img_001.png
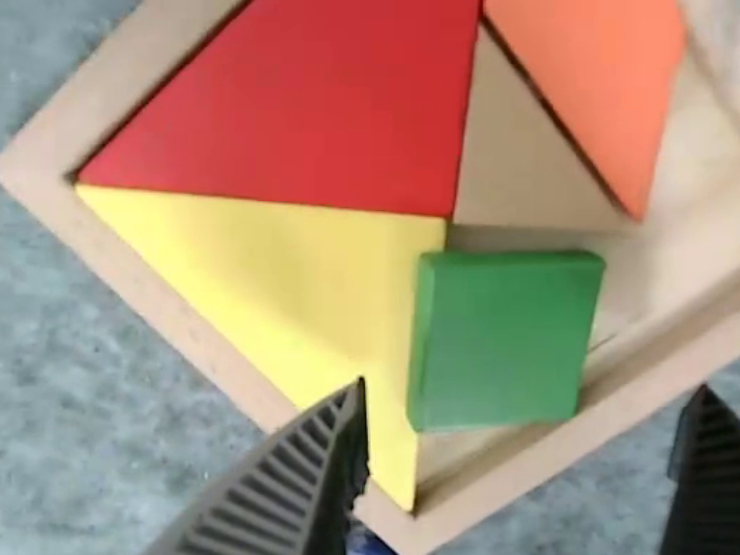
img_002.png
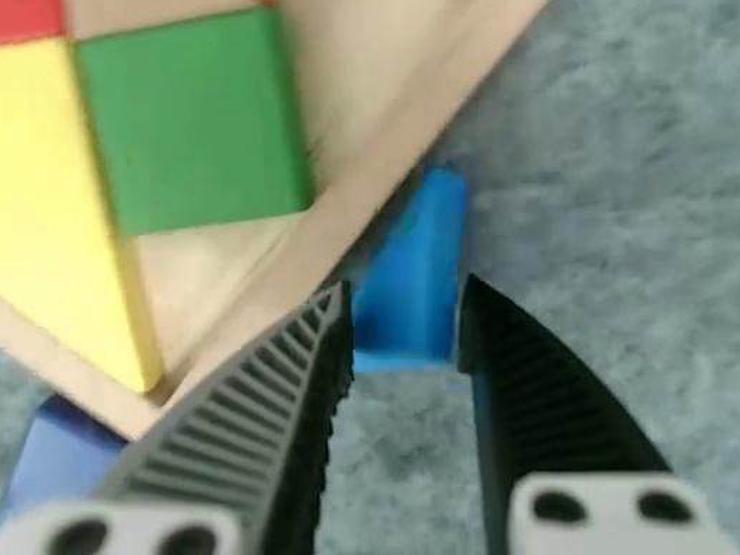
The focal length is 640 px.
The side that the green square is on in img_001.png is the right.
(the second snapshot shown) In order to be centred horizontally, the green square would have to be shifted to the right.
